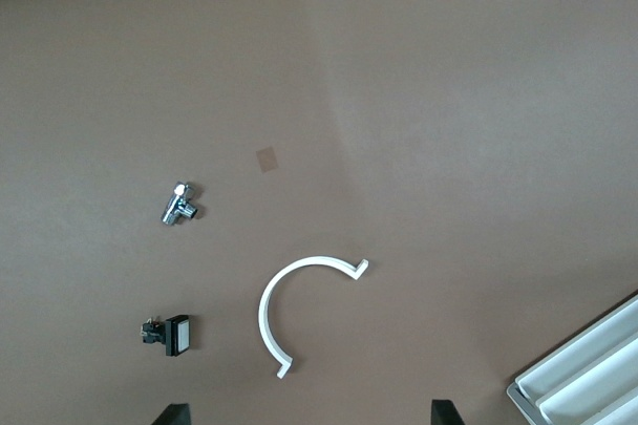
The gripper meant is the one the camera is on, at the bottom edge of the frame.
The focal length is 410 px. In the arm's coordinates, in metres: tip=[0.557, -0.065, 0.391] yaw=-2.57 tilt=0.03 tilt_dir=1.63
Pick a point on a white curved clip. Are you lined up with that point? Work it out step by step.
White curved clip: pixel (339, 264)
Spot straight below the gripper: (336, 269)
Offset right in the image ~ 0.004 m
Offset up in the image ~ 0.006 m
Image right, in the arm's axes = (cos(yaw), sin(yaw)) = (cos(-2.57), sin(-2.57)) = (-0.841, -0.541)
Image up, in the arm's axes = (-sin(yaw), cos(yaw)) = (0.541, -0.841)
Move = offset right * image right + offset up * image up = 0.004 * (-0.841, -0.541) + 0.006 * (0.541, -0.841) = (0.000, -0.007) m
New position = tip + move = (0.557, -0.065) + (0.000, -0.007) = (0.557, -0.072) m
Length of the move = sqrt(0.000**2 + (-0.007)**2) = 0.007 m
Lined up (within 0.02 m)? 0.007 < 0.02, so yes
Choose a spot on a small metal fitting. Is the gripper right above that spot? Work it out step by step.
Small metal fitting: pixel (178, 207)
Spot straight below the gripper: (336, 269)
Offset right in the image ~ -0.209 m
Offset up in the image ~ 0.086 m
Image right, in the arm's axes = (cos(yaw), sin(yaw)) = (cos(-2.57), sin(-2.57)) = (-0.841, -0.541)
Image up, in the arm's axes = (-sin(yaw), cos(yaw)) = (0.541, -0.841)
Move = offset right * image right + offset up * image up = -0.209 * (-0.841, -0.541) + 0.086 * (0.541, -0.841) = (0.222, 0.041) m
New position = tip + move = (0.557, -0.065) + (0.222, 0.041) = (0.779, -0.024) m
Length of the move = sqrt(0.222**2 + 0.041**2) = 0.226 m
Lined up (within 0.02 m)? 0.226 >= 0.02, so no
